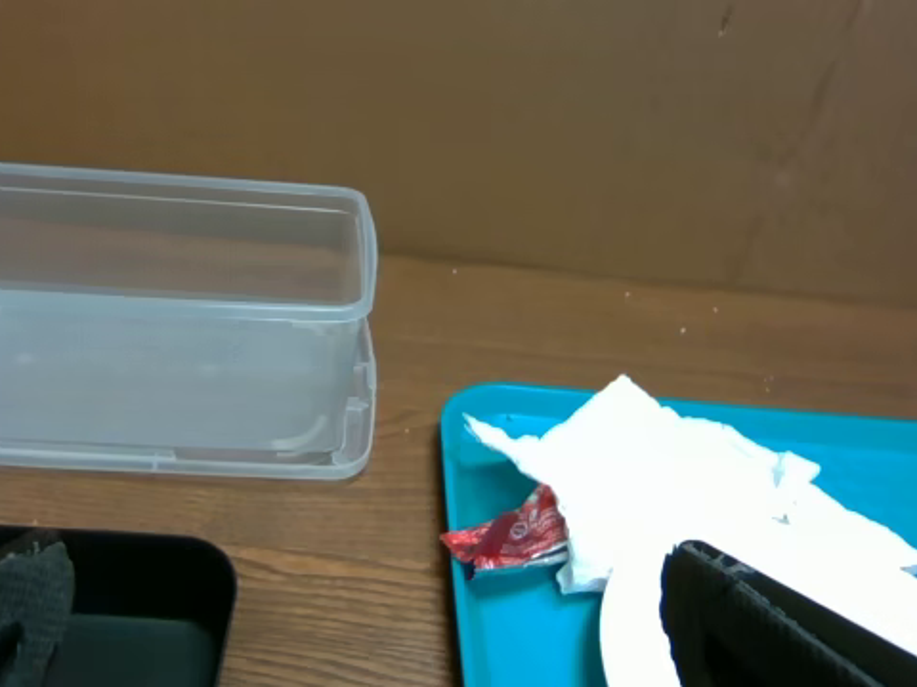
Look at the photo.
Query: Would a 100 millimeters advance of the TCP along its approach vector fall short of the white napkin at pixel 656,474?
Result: Yes
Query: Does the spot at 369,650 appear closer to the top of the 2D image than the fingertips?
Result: No.
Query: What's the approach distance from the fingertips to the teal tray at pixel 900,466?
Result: Approximately 24 centimeters.
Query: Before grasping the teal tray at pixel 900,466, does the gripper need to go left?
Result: No
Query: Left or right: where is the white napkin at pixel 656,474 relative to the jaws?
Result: It's right for the white napkin at pixel 656,474.
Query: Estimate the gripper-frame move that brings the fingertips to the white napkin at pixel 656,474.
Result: Move 15 centimeters right, 14 centimeters down and 20 centimeters forward.
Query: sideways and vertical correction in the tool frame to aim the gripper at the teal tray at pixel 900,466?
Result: To center the teal tray at pixel 900,466 on the tool axis, the gripper moves 33 centimeters right and 17 centimeters down.
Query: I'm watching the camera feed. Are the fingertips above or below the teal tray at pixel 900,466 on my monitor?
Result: The fingertips appear below the teal tray at pixel 900,466 in the image.
